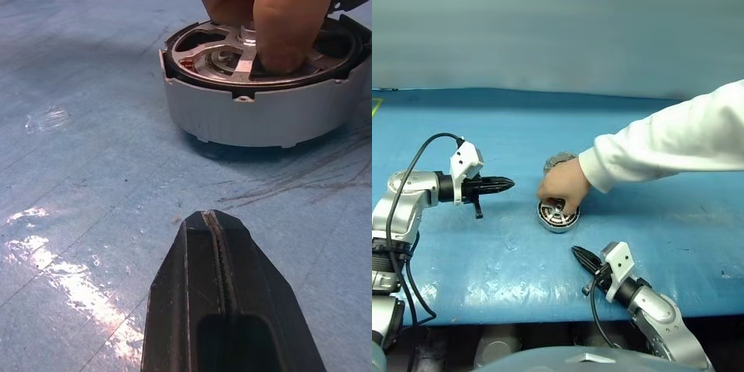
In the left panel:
> Given 0.6 m, is point 70,54 nearer the camera than that? Answer yes or no.
Yes
> Estimate how far point 134,131 lies from the housing at 269,109 in the physical scene. (Unit: m) No need to be exact.
0.09 m
> how far away is the housing at 269,109 from the camera in this shot
(Unit: m) No need to be exact.
0.13 m
